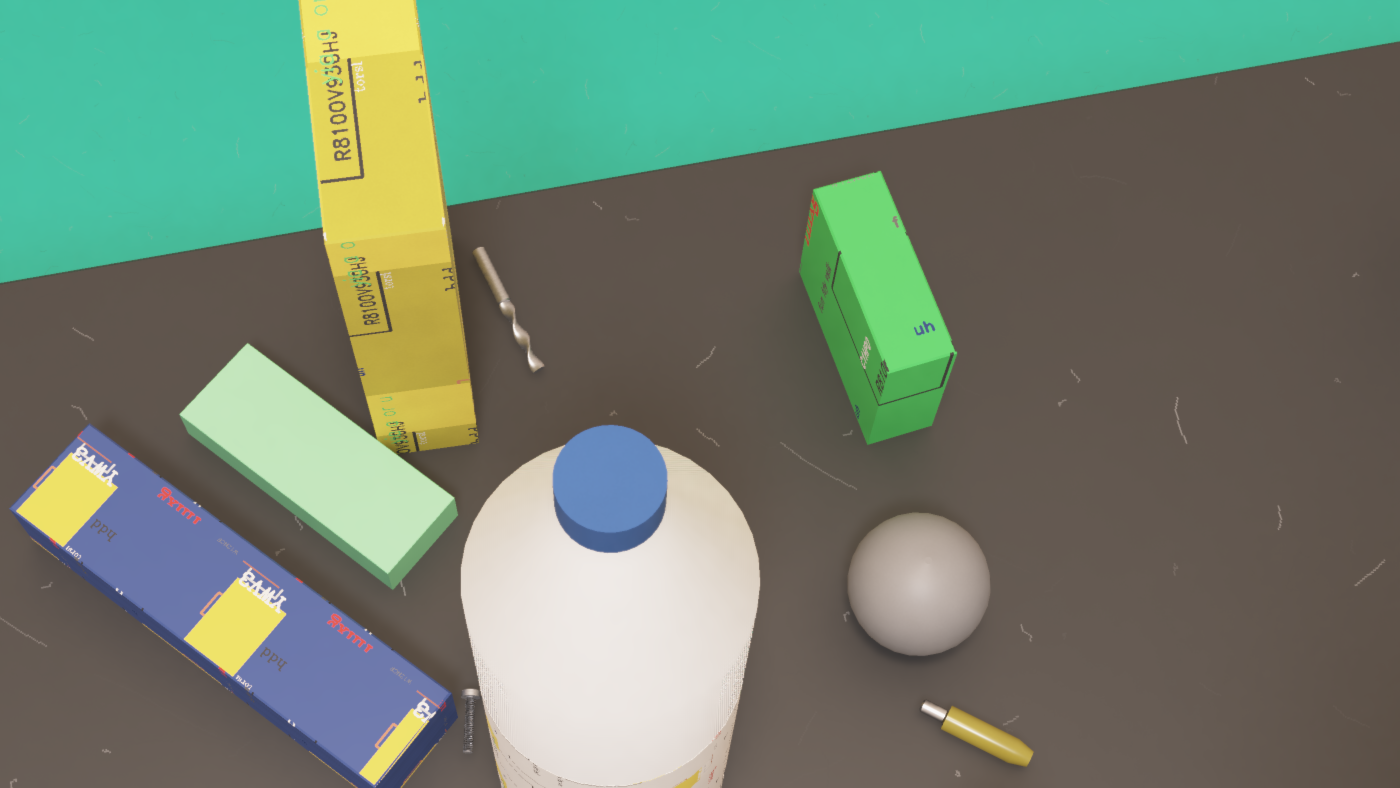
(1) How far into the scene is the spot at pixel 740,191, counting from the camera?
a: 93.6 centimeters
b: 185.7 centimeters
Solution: a
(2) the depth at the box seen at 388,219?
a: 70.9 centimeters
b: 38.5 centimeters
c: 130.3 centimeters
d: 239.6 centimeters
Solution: a
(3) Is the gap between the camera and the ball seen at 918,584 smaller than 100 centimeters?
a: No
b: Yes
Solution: b
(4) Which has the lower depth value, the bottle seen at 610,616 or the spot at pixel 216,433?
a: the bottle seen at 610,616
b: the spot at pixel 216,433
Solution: a
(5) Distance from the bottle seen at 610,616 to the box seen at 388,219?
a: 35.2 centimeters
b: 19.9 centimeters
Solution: b
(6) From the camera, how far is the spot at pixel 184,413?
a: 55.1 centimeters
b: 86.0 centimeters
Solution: b
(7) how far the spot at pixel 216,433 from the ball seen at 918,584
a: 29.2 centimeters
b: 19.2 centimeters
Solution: a
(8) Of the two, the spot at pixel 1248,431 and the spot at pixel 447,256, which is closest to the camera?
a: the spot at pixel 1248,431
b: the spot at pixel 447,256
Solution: b
